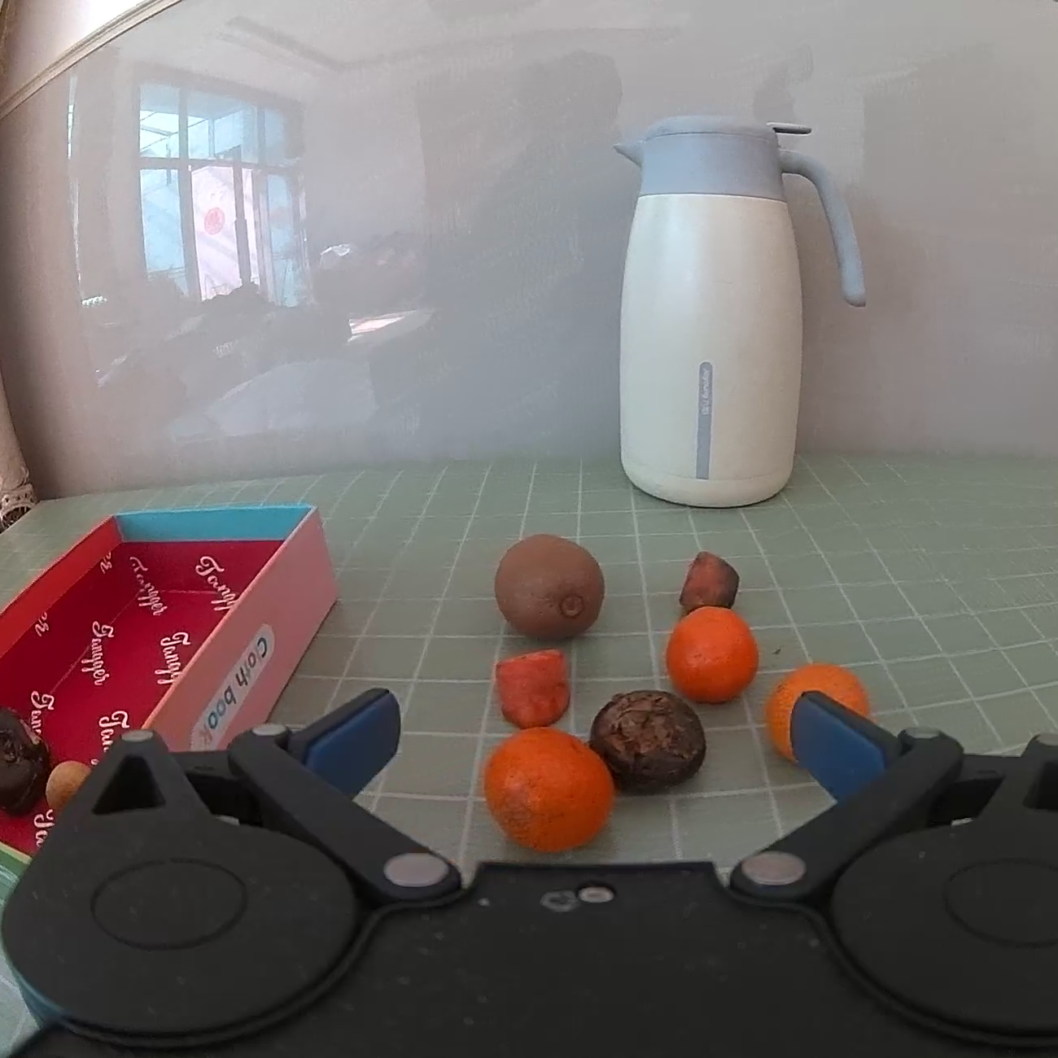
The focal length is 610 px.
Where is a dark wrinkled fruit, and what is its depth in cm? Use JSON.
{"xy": [649, 736], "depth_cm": 20.1}
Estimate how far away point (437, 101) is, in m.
0.371
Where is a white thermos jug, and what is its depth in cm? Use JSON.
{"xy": [713, 281], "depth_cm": 33.6}
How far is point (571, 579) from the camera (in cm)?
26.4
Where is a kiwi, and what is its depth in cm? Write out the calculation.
Pixel: (550, 585)
Edges: (496, 570), (600, 605)
Span in the image = sqrt((600 - 496)**2 + (605 - 570)**2) = 110 px
True span ~ 5.1 cm
Distance from the camera = focal length * true span / span in the image = 610 * 5.1 / 110 = 28.3 cm
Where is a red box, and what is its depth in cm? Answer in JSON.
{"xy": [170, 622], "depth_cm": 28.9}
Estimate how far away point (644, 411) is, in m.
0.392
